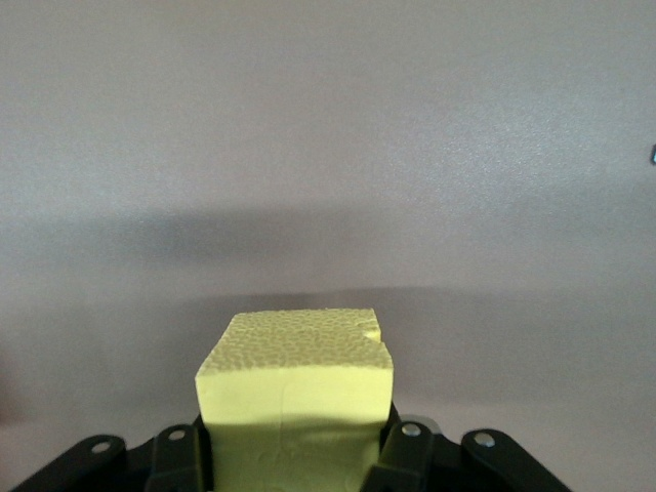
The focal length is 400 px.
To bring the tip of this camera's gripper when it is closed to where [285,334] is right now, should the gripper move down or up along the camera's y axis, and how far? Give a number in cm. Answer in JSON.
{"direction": "up", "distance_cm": 2.9}

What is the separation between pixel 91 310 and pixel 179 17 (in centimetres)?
17.8

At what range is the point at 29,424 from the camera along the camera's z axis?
10.00 inches

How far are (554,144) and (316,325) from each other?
0.537 ft

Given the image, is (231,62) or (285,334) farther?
(231,62)

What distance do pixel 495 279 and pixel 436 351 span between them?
0.174 ft

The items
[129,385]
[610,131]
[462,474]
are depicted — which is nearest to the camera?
[462,474]

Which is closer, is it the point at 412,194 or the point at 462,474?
the point at 462,474

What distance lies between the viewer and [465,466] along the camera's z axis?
0.105 m

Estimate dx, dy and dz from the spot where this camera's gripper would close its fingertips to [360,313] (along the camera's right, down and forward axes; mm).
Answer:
(23, -33, 0)

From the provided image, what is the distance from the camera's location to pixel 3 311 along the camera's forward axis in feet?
0.806

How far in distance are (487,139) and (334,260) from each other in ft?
0.349

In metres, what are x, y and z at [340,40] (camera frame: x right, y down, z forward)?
(0.006, -0.112, 0.212)

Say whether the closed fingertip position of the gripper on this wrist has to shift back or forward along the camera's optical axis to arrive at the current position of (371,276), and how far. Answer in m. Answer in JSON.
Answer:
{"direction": "forward", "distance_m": 0.063}

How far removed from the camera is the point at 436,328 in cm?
22.8

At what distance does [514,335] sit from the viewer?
0.225 metres

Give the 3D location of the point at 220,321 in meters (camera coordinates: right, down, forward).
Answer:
(-0.065, 0.044, 0.236)

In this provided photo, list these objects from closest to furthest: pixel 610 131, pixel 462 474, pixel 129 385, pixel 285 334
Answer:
pixel 462 474 → pixel 285 334 → pixel 610 131 → pixel 129 385

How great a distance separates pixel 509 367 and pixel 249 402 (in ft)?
0.563

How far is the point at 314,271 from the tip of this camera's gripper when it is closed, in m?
0.080

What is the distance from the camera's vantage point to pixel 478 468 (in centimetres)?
10.1

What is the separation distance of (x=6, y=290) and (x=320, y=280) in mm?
196

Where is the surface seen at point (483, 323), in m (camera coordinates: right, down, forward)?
(0.087, 0.043, 0.226)

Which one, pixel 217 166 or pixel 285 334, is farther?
pixel 217 166

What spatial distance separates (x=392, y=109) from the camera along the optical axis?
0.705 ft

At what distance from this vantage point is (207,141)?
0.224 meters

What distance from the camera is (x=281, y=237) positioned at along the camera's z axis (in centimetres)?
22.8
